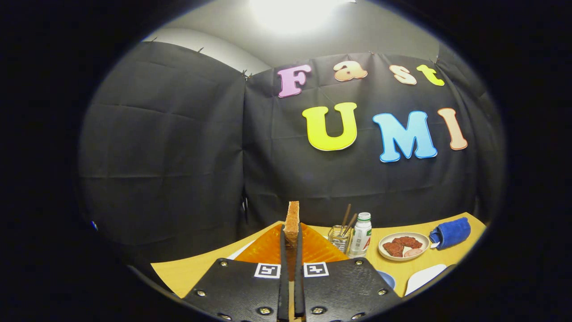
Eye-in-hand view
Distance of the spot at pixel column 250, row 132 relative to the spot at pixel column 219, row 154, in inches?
11.1
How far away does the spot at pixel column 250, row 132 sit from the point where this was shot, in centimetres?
95.9
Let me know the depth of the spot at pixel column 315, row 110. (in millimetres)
784
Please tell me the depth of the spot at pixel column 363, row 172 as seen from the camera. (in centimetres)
66.2
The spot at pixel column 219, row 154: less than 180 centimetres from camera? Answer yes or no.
yes
